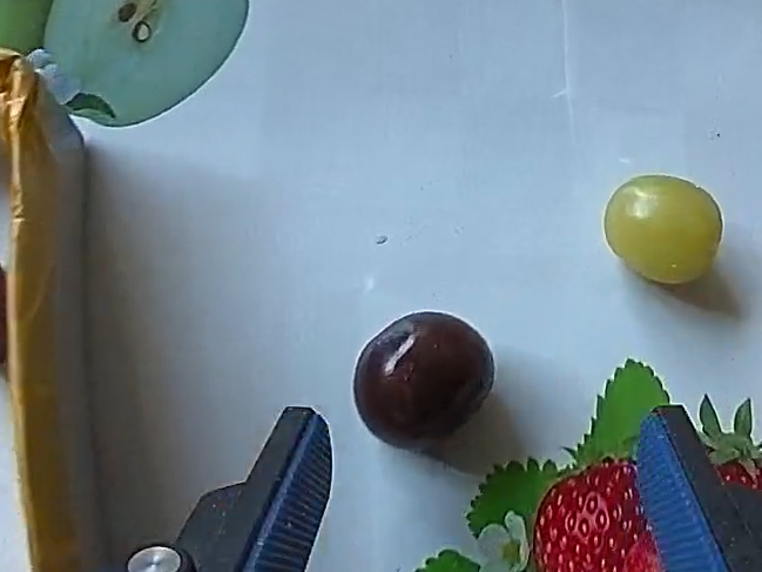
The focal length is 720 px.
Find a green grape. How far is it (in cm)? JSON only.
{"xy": [658, 221], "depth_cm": 15.2}
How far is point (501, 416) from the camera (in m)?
0.152
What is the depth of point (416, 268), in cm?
16.0
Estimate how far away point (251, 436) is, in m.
0.144
